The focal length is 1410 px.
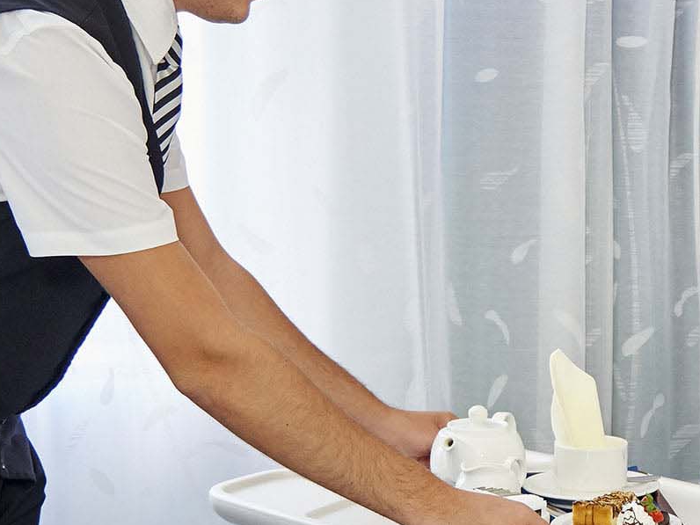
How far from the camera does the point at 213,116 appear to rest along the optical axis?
1.91 meters

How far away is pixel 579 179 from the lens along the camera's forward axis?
204 cm

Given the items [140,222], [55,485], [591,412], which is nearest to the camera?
[140,222]

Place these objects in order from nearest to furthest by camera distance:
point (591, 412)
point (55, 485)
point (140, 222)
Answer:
point (140, 222)
point (591, 412)
point (55, 485)

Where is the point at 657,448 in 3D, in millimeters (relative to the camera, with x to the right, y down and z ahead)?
(478, 289, 2188)

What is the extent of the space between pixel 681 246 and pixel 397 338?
495mm

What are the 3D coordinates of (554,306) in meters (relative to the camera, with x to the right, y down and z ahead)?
(0.30, 0.06, 2.05)

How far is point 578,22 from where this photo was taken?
6.56ft

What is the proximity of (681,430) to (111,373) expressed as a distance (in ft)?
2.95

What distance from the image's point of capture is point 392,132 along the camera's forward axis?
1983 mm

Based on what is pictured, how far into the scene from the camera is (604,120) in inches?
81.9

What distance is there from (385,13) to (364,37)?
0.15 feet

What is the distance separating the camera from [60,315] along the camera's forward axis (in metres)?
1.38

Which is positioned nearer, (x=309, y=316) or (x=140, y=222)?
(x=140, y=222)

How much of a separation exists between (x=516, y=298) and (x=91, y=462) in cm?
63

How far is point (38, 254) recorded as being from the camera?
4.04 feet

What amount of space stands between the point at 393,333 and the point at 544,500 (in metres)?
0.51

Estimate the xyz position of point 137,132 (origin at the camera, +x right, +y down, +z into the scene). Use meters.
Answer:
(-0.19, -0.12, 1.29)

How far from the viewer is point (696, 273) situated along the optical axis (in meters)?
2.17

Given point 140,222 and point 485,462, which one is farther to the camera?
point 485,462

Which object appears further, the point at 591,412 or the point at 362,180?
the point at 362,180

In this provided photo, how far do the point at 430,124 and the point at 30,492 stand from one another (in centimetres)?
79

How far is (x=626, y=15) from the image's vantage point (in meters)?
2.09
